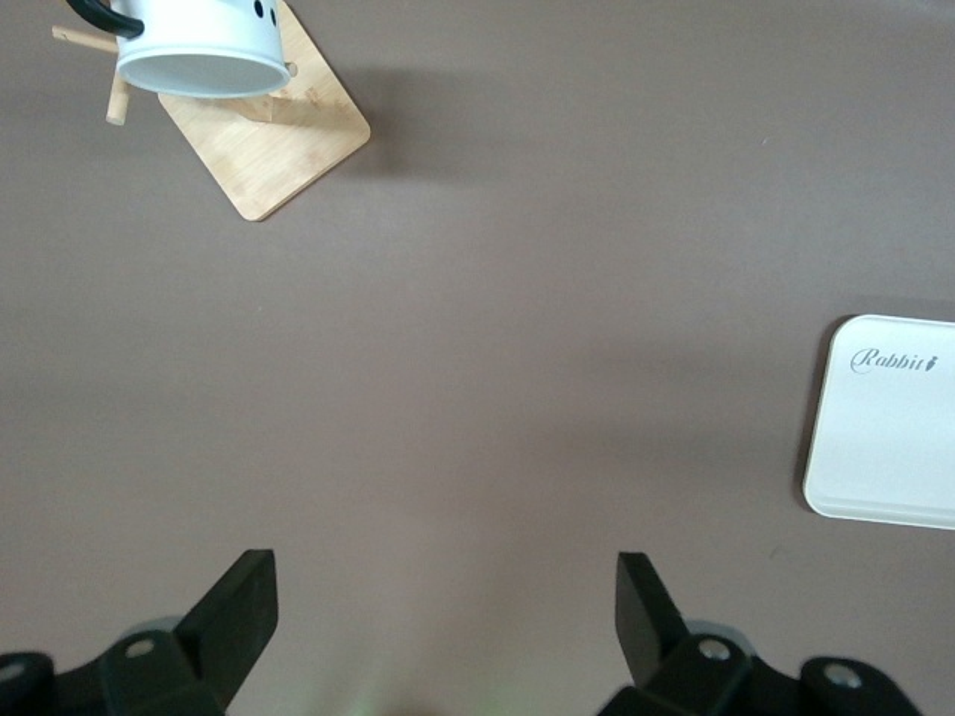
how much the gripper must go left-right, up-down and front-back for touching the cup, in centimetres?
Left by 14.6 cm, then up by 21.7 cm, then forward by 16.1 cm
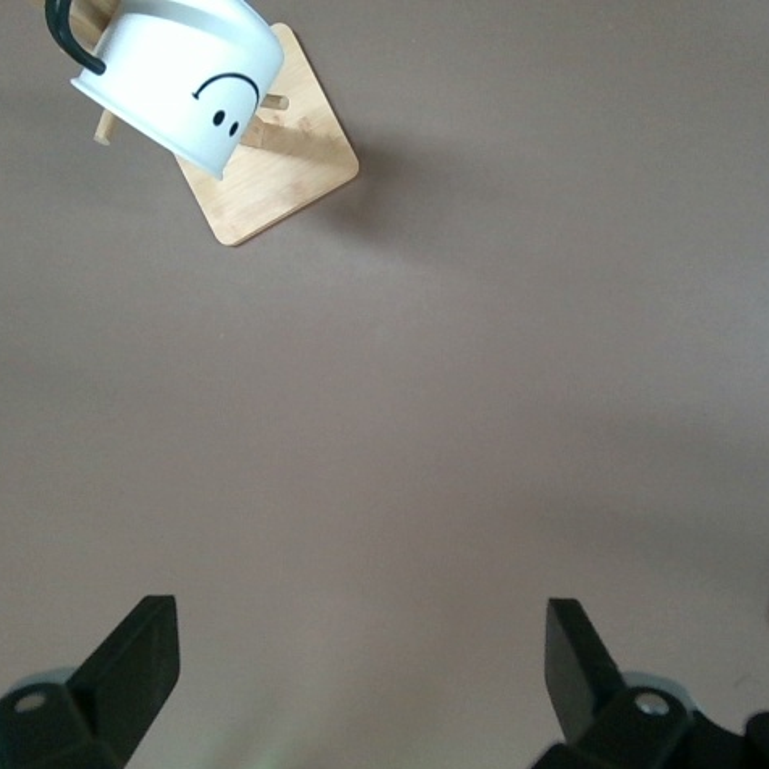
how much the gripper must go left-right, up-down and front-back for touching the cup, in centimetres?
Left by 10.3 cm, then up by 21.9 cm, then forward by 18.3 cm
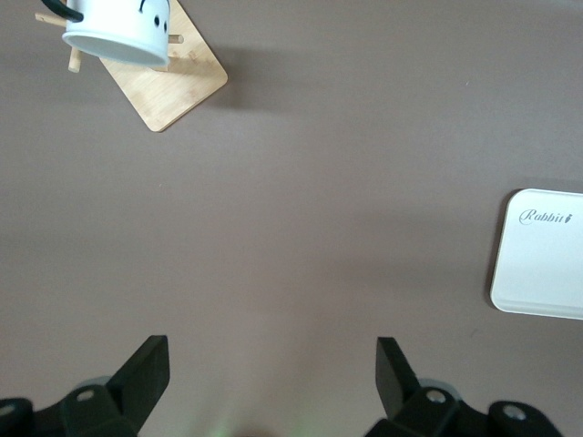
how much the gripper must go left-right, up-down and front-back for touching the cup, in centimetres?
Left by 14.2 cm, then up by 21.8 cm, then forward by 16.5 cm
